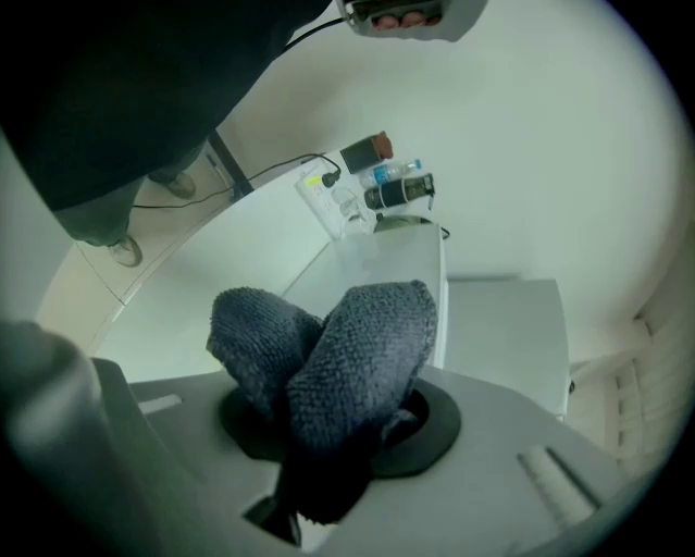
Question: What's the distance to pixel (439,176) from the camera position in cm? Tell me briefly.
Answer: 48.3 cm or so.

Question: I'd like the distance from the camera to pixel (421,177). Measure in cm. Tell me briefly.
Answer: Depth: 46.6 cm.

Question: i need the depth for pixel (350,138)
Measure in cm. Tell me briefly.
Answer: I'd say 48.8 cm.

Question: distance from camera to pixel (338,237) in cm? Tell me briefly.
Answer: Looks like 42.6 cm.

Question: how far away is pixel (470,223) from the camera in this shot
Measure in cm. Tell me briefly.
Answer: Looks like 55.1 cm.

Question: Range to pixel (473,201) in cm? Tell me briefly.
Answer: The camera is 48.9 cm from pixel (473,201).

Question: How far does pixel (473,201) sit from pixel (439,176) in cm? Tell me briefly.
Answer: About 16.1 cm, straight-line.

